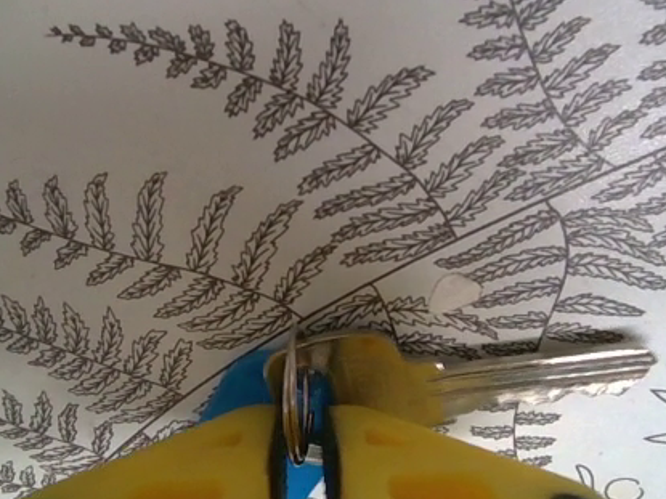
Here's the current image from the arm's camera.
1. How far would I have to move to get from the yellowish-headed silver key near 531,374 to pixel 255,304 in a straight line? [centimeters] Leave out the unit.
4.1
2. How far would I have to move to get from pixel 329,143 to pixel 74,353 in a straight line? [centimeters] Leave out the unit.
5.3
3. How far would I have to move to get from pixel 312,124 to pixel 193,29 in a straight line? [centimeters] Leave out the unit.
1.8
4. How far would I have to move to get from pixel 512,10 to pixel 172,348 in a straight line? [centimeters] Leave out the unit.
6.6
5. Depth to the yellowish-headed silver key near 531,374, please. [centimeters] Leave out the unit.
9.3
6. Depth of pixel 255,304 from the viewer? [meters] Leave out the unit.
0.089
